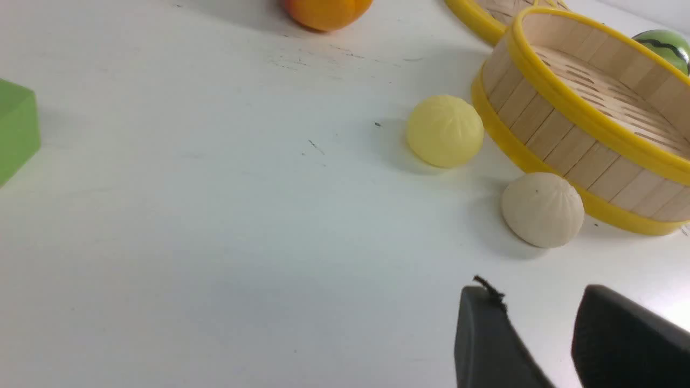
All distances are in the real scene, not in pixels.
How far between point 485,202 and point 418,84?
0.131 metres

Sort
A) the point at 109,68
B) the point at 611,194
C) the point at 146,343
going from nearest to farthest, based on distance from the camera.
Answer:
1. the point at 146,343
2. the point at 109,68
3. the point at 611,194

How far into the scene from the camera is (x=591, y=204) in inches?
14.39

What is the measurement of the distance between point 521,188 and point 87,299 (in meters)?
0.252

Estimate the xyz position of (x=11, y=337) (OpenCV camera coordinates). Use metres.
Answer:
(-0.122, 0.050, 0.177)

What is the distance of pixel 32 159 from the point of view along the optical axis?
0.756ft

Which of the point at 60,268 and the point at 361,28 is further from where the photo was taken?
the point at 361,28

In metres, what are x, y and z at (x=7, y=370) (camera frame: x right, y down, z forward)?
(-0.119, 0.060, 0.170)

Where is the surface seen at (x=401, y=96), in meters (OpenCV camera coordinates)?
(0.043, -0.083, 0.389)

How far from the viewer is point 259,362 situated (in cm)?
20.3

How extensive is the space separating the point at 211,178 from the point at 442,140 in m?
0.151

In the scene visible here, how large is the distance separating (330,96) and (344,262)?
0.145 metres

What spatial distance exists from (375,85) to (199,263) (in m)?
0.220

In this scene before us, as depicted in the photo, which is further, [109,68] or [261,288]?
[109,68]

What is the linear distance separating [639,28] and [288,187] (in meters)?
0.784

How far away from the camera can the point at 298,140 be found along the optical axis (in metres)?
0.308

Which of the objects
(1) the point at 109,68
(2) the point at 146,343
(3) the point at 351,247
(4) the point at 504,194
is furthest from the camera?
(4) the point at 504,194

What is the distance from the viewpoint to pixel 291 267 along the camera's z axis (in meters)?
0.241

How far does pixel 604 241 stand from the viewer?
35.3 cm

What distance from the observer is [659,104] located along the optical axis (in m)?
0.488

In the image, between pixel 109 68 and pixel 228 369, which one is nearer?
pixel 228 369

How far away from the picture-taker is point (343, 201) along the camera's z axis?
0.933 feet

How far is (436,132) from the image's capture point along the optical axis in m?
0.319
